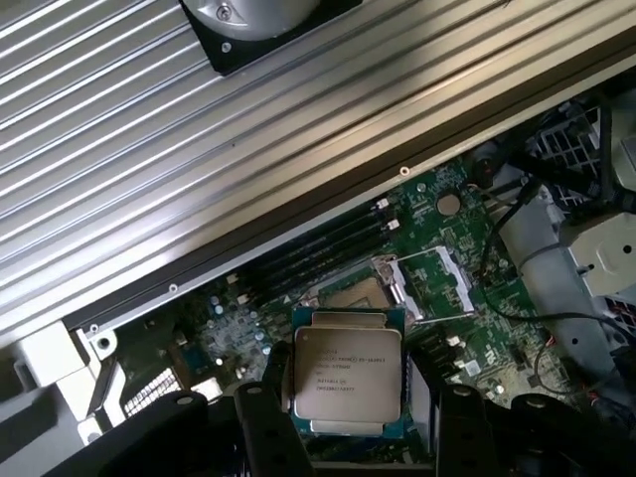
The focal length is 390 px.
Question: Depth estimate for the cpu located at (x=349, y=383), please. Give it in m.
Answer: 0.140 m

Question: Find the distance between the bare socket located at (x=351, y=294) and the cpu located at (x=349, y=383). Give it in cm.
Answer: 21.3 cm

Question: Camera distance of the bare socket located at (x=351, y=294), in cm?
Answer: 35.2 cm

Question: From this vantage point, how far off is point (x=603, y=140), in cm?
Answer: 25.2 cm

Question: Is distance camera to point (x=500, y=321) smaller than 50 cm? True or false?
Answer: true

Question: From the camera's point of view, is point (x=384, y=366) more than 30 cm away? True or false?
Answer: false

